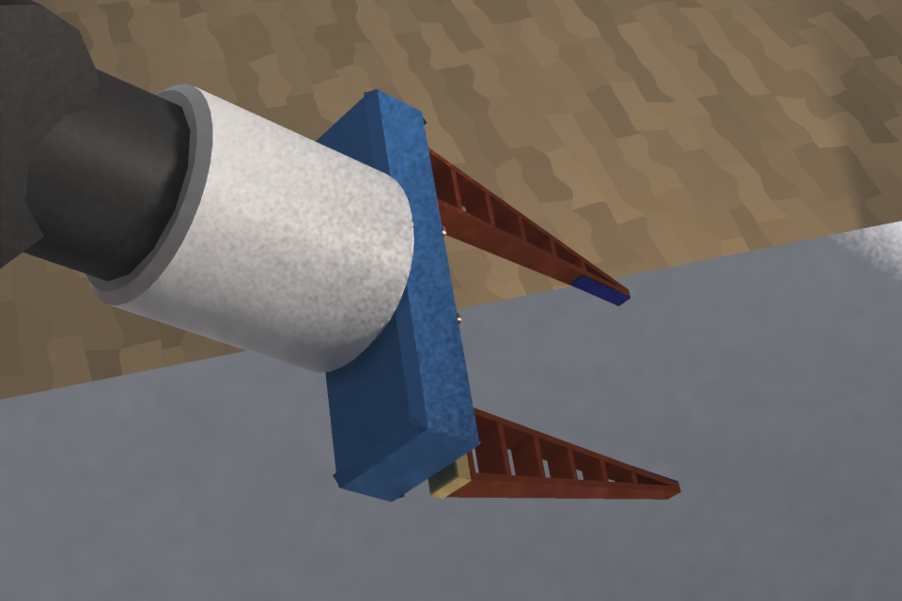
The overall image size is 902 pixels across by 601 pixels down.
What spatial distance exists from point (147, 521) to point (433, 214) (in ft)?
1.41

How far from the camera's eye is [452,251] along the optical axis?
2.28 metres

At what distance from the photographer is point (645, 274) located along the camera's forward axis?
3.199ft

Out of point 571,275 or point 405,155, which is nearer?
point 405,155

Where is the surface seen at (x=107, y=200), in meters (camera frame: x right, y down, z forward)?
(-0.087, -0.025, 0.358)

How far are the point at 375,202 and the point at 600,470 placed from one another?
0.13 metres

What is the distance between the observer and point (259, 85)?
103.14 inches

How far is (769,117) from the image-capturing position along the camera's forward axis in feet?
8.45

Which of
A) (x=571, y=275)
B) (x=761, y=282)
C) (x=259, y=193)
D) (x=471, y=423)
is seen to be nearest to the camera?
(x=259, y=193)

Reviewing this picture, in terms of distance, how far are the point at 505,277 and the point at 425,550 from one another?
1.46 m

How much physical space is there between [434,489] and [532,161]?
207.7 centimetres

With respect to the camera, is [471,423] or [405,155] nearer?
[471,423]

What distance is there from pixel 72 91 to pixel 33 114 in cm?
1.3

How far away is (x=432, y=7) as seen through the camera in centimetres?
283.6

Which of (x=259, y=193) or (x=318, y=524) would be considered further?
(x=318, y=524)

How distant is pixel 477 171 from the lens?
244.1 centimetres

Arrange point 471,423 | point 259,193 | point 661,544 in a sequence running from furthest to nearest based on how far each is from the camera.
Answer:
point 661,544, point 471,423, point 259,193

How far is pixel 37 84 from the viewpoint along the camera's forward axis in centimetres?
33.5

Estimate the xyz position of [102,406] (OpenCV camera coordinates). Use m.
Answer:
(-0.216, 0.066, 0.875)

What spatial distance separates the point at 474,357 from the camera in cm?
91.3

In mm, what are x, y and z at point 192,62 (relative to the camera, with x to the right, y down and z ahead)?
(-491, -452, 2673)

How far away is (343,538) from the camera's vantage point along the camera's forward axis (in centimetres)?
80.4

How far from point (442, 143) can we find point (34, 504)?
1.74m
